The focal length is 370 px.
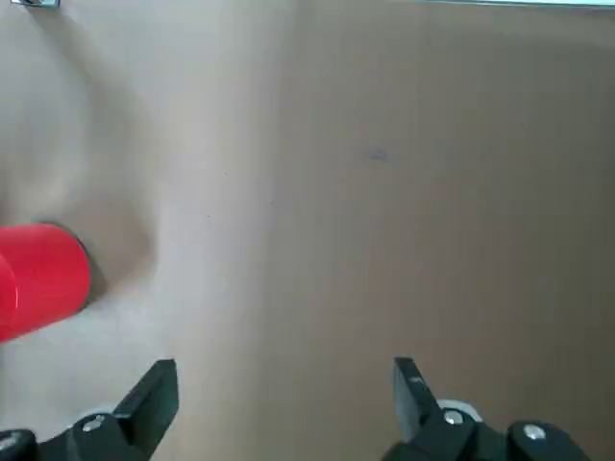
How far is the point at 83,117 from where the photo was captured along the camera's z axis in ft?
2.177

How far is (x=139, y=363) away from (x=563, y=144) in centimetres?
84.2

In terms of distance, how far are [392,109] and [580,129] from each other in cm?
31.3

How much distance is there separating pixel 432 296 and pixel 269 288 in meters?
0.287

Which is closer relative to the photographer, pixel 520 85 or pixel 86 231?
pixel 520 85

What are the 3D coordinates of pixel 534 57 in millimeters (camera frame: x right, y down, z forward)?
(374, -290, 611)

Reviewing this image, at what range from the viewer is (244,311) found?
26.39 inches

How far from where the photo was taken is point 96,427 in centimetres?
9.5

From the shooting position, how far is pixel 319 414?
2.216ft

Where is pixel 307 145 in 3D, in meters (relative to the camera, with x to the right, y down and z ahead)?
(-0.001, -0.150, 0.643)

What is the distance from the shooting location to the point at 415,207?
63.9 centimetres

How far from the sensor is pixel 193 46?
643mm

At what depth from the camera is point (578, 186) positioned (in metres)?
0.620

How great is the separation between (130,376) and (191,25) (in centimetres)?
64.5

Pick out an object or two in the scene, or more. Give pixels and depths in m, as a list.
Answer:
- can (38, 279): 0.558 m

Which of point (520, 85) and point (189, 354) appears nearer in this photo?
point (520, 85)

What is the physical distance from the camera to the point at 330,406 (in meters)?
0.673
